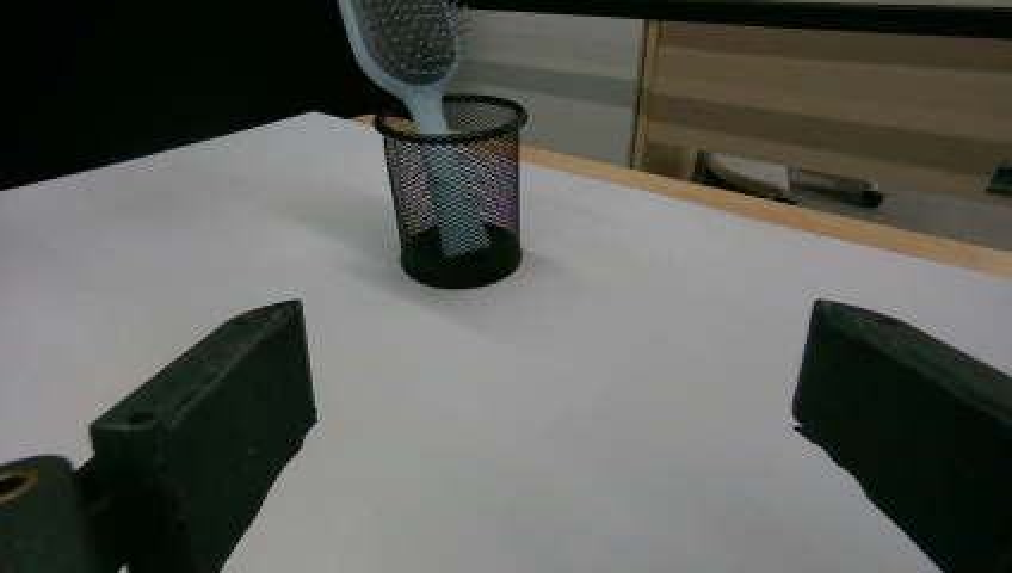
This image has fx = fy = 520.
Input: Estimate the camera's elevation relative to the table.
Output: The camera is at 179 mm.
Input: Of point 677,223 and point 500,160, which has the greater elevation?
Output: It's point 500,160.
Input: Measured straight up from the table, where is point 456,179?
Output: Its height is 72 mm.
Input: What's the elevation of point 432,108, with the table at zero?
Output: It's 96 mm up.
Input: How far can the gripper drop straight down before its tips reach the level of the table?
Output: I'd estimate 112 mm.
